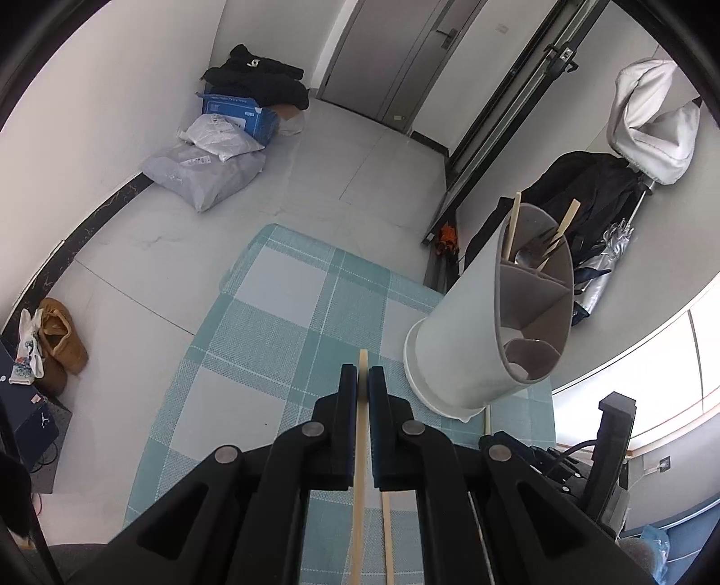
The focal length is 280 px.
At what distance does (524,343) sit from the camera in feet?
0.58

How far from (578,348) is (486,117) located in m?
1.87

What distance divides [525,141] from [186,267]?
1.22m

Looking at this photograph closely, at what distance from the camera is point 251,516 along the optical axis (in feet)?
0.14

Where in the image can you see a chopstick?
[361, 450]

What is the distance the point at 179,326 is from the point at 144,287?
0.17 meters

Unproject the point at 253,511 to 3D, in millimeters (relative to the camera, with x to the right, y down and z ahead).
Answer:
(-23, 45, 46)

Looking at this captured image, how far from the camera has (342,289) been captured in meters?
0.29

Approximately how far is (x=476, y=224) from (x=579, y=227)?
2.331 feet

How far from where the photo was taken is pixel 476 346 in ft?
0.57

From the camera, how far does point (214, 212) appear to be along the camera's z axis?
804 millimetres

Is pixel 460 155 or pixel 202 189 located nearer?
pixel 202 189

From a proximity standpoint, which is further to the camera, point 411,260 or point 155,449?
point 411,260

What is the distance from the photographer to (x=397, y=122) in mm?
1935

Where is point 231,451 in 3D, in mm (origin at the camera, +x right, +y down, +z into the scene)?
(-36, 41, 66)

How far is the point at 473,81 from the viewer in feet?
4.79

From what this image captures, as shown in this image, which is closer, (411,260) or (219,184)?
(219,184)

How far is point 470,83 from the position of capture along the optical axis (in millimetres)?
1483
